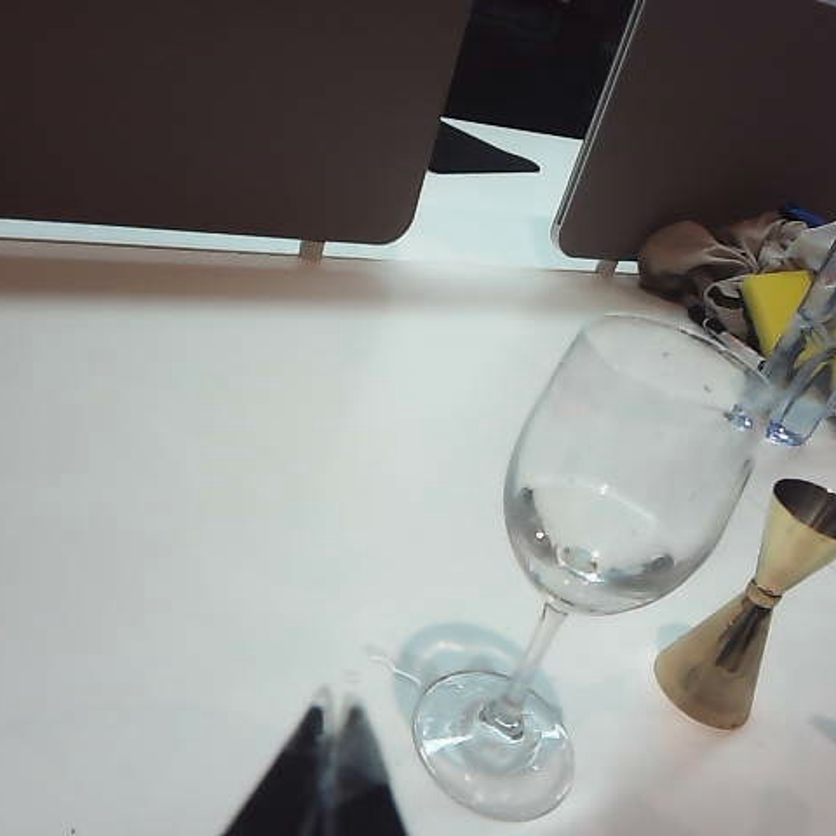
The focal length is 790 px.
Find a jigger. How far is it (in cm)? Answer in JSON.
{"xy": [706, 671], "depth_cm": 40.2}
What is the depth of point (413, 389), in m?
0.62
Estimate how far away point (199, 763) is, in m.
0.32
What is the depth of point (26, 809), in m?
0.29
